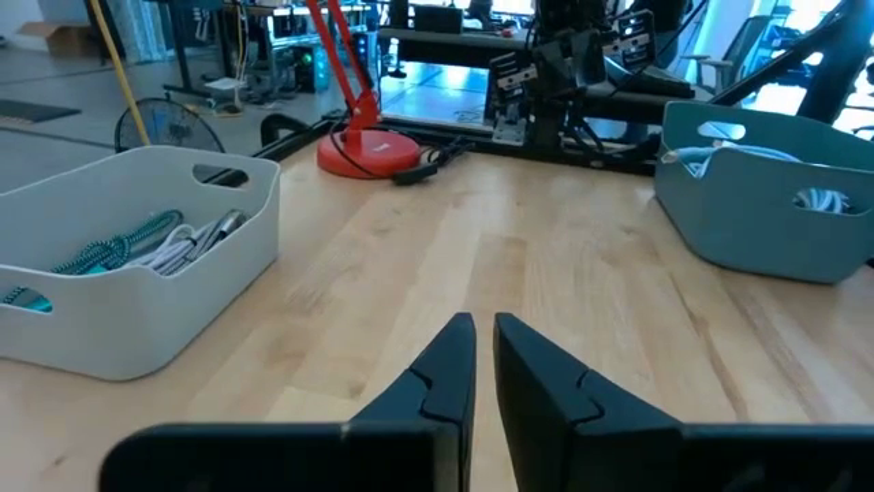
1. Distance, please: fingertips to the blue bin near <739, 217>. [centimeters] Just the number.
43.1
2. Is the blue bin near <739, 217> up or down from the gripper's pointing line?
down
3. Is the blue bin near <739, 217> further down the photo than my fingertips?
no
